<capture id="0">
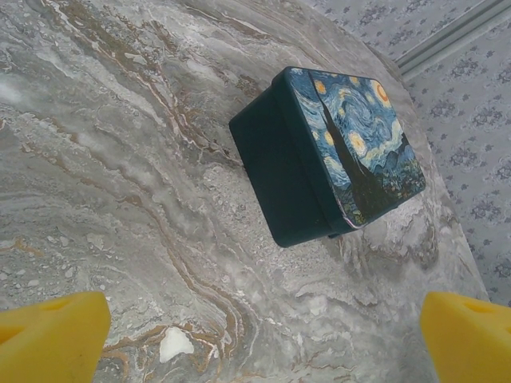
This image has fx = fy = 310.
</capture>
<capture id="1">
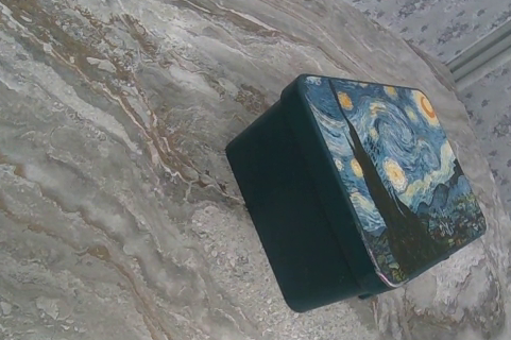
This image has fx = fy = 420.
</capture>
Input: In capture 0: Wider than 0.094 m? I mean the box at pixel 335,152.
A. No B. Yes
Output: B
